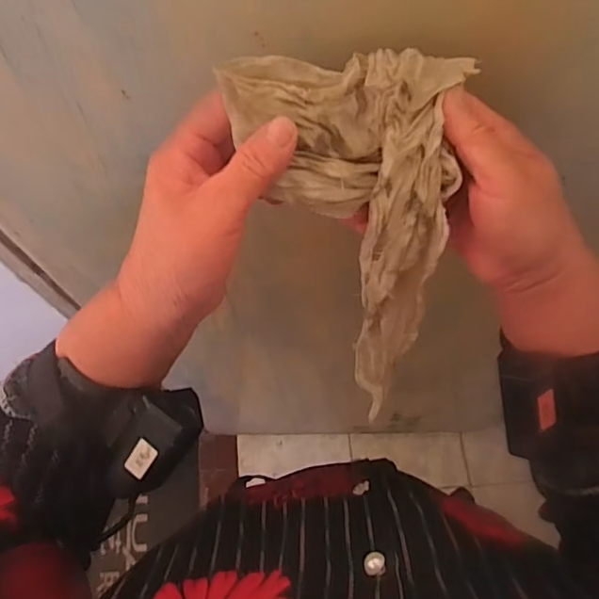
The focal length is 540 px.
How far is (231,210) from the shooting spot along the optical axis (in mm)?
263

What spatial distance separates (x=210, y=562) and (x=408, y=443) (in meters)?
1.218

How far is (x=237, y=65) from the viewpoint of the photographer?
0.263 metres

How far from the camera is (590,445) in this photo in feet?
1.084

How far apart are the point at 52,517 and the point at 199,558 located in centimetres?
8.8

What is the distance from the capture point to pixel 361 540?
30.4 centimetres

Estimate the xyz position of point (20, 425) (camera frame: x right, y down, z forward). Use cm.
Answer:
(-15.2, 6.8, 29.4)

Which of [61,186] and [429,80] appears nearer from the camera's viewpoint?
[429,80]

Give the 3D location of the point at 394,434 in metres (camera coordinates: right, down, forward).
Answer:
(0.251, 0.359, 1.435)

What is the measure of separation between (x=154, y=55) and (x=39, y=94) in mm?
85

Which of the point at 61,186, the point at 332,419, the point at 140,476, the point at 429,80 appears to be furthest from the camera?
the point at 332,419

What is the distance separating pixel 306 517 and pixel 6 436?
0.175 m

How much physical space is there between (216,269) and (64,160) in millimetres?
208

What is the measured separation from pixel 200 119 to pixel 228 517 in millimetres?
244

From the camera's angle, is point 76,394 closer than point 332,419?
Yes

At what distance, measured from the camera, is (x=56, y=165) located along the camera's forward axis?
1.349ft

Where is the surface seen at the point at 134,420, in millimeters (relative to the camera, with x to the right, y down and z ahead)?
(-91, 67, 299)

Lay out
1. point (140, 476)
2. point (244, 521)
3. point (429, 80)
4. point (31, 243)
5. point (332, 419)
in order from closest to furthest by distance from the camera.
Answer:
point (429, 80)
point (140, 476)
point (244, 521)
point (31, 243)
point (332, 419)

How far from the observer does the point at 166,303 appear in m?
0.276

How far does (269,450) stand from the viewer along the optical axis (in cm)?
144.9

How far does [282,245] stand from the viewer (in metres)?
0.516

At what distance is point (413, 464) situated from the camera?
1.449 meters

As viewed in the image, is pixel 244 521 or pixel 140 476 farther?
pixel 244 521
